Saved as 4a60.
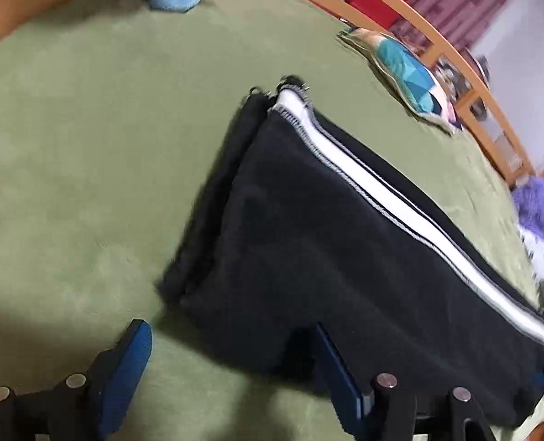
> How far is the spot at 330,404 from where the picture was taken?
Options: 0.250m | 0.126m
0.126m
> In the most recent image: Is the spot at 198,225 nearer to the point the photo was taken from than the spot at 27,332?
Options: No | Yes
No
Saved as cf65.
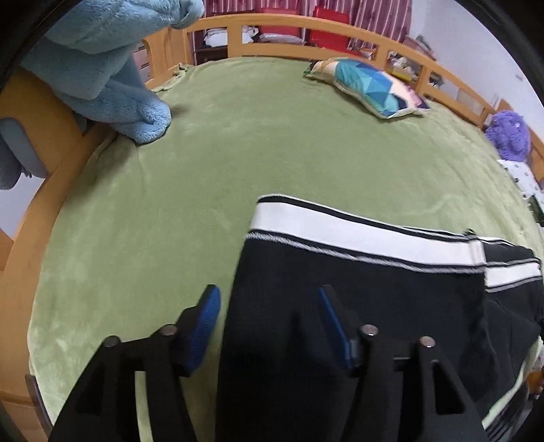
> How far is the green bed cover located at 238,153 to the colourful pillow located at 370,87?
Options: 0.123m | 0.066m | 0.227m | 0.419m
0.419m
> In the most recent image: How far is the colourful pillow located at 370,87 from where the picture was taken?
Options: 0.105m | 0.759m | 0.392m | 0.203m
0.392m
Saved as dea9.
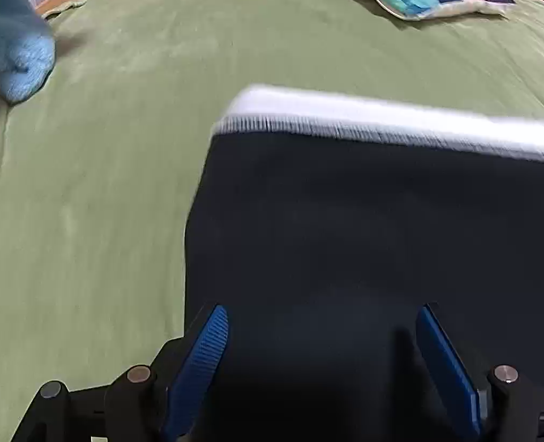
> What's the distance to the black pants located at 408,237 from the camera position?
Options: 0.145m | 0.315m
0.145m
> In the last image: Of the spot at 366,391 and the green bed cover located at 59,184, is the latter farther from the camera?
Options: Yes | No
Yes
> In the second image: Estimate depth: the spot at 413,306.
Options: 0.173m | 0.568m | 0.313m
0.173m
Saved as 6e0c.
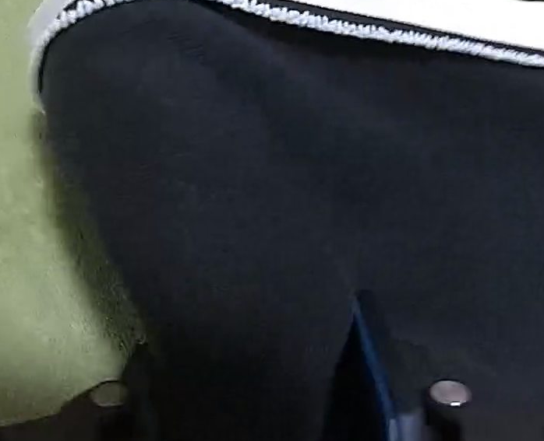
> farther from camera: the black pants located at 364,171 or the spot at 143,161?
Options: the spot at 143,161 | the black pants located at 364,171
the black pants located at 364,171
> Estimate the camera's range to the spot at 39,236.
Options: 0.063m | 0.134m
0.134m
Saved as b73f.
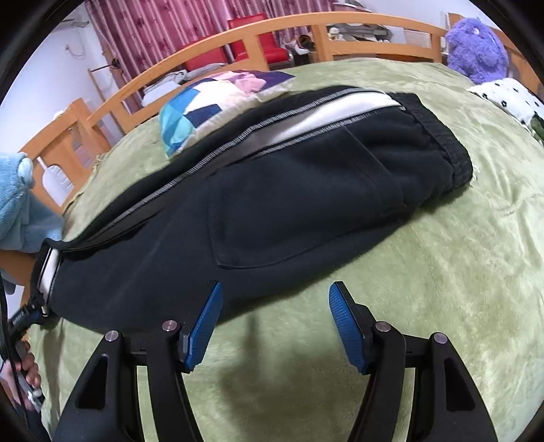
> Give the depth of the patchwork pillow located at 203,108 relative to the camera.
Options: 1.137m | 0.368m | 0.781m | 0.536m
0.368m
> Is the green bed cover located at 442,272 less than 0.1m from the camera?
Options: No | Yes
No
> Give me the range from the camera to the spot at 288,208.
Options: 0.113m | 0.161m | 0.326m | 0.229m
0.161m
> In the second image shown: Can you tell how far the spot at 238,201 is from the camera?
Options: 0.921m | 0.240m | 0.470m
0.240m
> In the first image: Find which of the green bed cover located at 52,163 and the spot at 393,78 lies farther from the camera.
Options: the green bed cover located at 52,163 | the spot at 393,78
the spot at 393,78
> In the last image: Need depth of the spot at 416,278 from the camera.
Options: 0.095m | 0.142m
0.142m
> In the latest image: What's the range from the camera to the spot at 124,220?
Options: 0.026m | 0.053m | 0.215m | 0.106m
0.215m
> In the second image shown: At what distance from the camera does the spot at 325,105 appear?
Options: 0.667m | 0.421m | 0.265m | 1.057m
0.421m
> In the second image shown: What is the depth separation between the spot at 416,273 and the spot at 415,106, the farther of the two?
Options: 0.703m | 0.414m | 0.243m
0.243m
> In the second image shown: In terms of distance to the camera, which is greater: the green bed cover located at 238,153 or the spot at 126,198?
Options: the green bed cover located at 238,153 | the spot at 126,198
the green bed cover located at 238,153
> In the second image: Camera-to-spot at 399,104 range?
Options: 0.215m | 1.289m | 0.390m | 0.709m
0.390m
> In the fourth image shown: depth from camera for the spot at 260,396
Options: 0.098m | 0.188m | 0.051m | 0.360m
0.098m
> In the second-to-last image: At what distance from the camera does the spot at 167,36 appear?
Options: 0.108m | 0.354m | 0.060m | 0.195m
0.108m
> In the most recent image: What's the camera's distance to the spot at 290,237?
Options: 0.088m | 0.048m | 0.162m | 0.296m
0.162m
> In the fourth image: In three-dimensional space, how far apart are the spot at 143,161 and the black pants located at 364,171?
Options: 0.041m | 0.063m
0.063m
